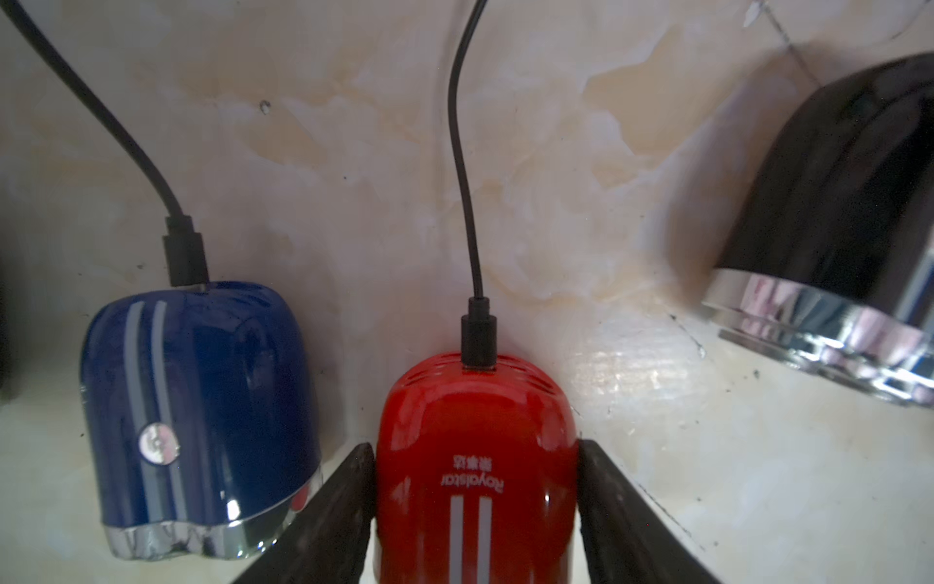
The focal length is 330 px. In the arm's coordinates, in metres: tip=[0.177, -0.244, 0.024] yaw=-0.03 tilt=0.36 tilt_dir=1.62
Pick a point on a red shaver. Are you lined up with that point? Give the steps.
Red shaver: at (475, 444)
Spot straight below the gripper: (470, 466)
Gap right in the image ≈ 0.001 m
Gap up in the image ≈ 0.017 m
Image right, in the arm's axes = (cos(yaw), sin(yaw)) = (cos(-0.03), sin(-0.03)) = (1.000, -0.030)
Image up, in the arm's axes = (-sin(yaw), cos(yaw)) = (0.030, 1.000)
Move = gap right × image right + gap up × image up = 0.001 × (1.000, -0.030) + 0.017 × (0.030, 1.000) = (0.002, 0.017) m
Goal = tip + move = (0.177, -0.244) + (0.002, 0.017) = (0.179, -0.227) m
Length of the move = √(0.002² + 0.017²) = 0.017 m
Lined up (within 0.02 m)? 0.017 < 0.02, so yes
